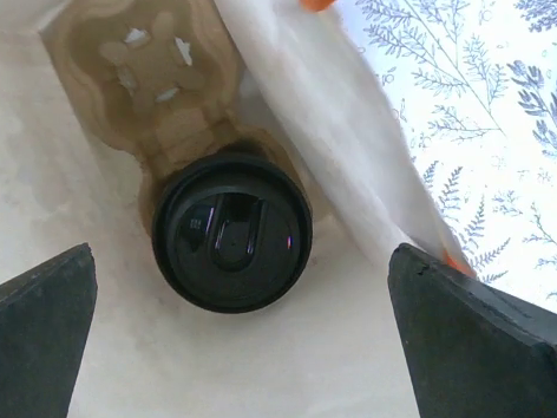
Left or right of the claw is the brown cardboard carrier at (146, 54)? Answer: left
How far does the hand need to go straight ahead to be even with the brown cardboard carrier in cm? Answer: around 20.7 centimetres
How far are you from the takeout coffee? Measure from the fingertips. Answer in cm. Answer: around 12.4 centimetres
